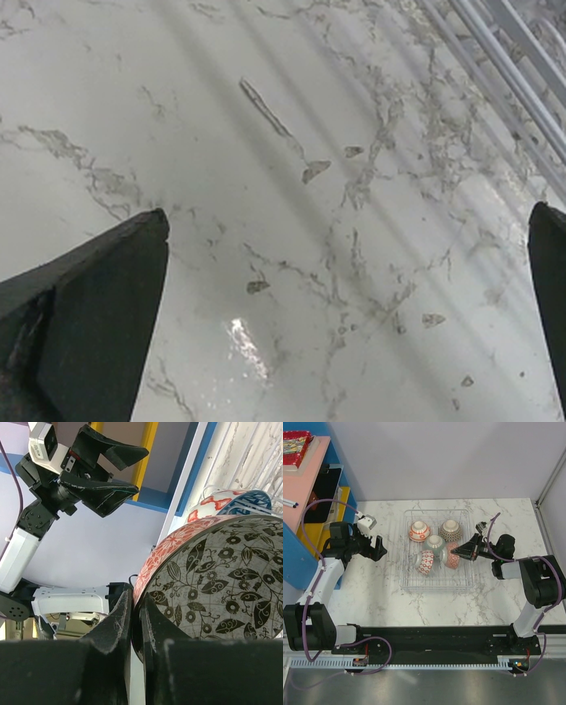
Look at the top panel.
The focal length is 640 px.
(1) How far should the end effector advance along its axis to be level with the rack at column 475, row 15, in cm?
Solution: ~15.1 cm.
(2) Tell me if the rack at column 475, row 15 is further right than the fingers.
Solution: Yes.
